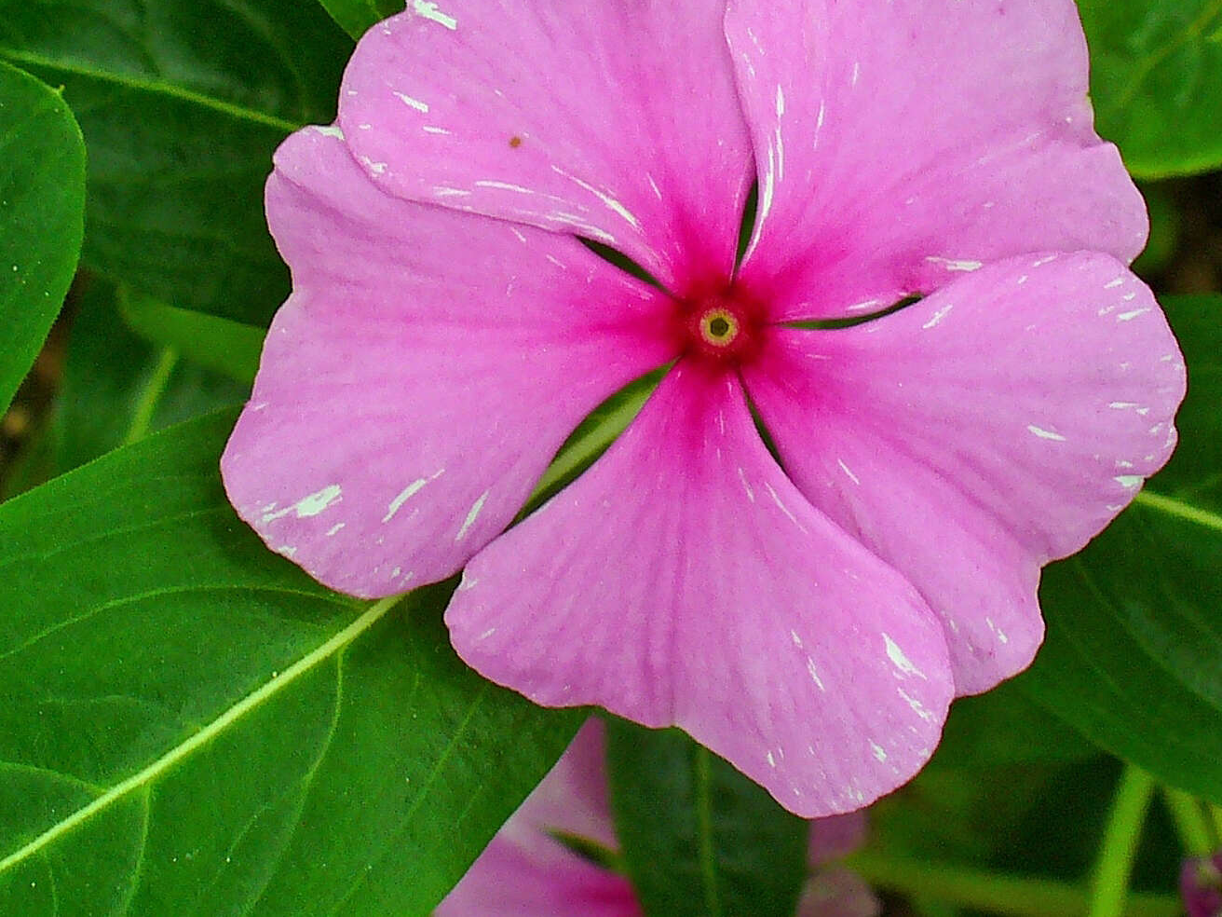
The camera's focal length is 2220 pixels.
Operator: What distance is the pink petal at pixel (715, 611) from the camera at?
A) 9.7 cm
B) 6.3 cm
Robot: A
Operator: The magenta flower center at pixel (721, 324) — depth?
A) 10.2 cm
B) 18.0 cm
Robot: A
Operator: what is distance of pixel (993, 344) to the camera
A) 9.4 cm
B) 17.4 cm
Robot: A
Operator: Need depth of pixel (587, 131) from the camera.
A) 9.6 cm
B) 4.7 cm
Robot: A
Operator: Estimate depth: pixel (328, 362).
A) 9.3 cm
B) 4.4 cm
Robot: A
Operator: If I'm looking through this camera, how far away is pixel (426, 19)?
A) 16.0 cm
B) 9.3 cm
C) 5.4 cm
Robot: B
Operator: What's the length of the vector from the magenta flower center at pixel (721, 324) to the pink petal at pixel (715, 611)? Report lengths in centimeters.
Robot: 1.4 cm
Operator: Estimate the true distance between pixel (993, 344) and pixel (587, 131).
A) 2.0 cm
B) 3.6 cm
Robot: A
